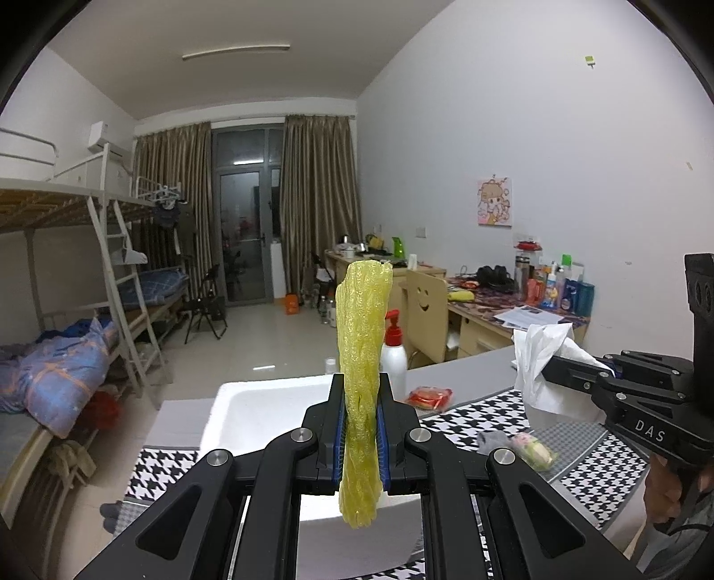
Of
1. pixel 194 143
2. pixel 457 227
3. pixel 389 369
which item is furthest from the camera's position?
pixel 194 143

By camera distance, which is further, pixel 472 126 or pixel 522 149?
pixel 472 126

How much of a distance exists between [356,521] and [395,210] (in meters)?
2.944

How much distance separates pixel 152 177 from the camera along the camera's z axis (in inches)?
105.62

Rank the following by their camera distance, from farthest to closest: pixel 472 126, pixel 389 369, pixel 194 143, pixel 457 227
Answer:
pixel 194 143 → pixel 457 227 → pixel 472 126 → pixel 389 369

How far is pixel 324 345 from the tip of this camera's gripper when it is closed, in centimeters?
242.4

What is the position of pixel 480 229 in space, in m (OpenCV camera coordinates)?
(0.800, -0.534, 1.643)

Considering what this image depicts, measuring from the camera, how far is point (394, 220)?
112.16 inches

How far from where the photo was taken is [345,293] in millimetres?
98

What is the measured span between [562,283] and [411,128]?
2024mm

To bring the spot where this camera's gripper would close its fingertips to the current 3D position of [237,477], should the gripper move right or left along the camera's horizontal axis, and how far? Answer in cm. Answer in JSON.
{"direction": "left", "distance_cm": 3.4}

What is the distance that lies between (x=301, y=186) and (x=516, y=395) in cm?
368.6

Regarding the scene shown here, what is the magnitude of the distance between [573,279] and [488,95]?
1273mm

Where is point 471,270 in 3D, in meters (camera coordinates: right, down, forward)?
(0.782, -0.279, 1.791)

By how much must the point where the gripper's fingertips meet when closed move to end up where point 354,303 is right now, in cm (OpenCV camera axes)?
(-0.1, -3.7, -3.8)

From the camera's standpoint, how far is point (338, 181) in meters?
3.600

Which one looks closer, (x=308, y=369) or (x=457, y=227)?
(x=457, y=227)

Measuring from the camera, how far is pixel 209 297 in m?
2.781

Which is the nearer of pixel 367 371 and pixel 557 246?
pixel 367 371

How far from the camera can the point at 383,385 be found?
105mm

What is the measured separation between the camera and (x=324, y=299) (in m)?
3.178

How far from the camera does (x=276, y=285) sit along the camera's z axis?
382.0 centimetres

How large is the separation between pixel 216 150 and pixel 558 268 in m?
4.146

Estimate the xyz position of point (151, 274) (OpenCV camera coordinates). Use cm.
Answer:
(-265.9, -46.1, 276.1)

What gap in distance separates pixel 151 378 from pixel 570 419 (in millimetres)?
2570

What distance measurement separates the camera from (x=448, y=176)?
1.848 meters

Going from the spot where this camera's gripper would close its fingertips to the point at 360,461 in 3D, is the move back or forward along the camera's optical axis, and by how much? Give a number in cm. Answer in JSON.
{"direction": "back", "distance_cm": 3.4}
